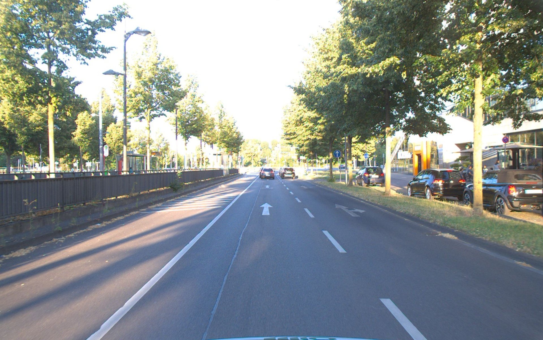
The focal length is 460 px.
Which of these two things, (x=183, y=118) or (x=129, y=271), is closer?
(x=129, y=271)

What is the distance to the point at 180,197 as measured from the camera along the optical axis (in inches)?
931

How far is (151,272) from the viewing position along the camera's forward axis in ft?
23.1

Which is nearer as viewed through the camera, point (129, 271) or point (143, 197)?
point (129, 271)

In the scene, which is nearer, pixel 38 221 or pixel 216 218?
pixel 38 221

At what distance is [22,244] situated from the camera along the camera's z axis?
860 cm

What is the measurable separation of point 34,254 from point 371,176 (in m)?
30.0

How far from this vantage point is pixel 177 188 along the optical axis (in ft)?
82.1

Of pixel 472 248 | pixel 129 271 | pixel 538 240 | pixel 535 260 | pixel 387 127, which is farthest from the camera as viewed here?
pixel 387 127

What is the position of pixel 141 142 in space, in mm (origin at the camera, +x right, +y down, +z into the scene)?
(-17846, -3094, 60602)

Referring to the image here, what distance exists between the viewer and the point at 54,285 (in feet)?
20.5

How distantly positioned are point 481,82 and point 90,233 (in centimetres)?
1151

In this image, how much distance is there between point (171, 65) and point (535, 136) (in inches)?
1015

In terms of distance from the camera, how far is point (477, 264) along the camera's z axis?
25.6ft

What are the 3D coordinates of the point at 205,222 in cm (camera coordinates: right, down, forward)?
(-201, 152, 1312)

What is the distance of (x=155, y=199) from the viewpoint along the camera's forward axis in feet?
67.2

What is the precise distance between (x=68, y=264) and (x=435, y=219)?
9545 mm

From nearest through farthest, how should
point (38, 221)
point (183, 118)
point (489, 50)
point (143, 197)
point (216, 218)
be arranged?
1. point (38, 221)
2. point (489, 50)
3. point (216, 218)
4. point (143, 197)
5. point (183, 118)

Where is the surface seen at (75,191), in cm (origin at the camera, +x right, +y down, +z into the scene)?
(-550, 63, 1254)

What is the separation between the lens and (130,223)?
1320 cm

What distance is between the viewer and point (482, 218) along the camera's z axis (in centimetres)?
1222

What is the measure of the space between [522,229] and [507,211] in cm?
436

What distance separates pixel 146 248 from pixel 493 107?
12537mm
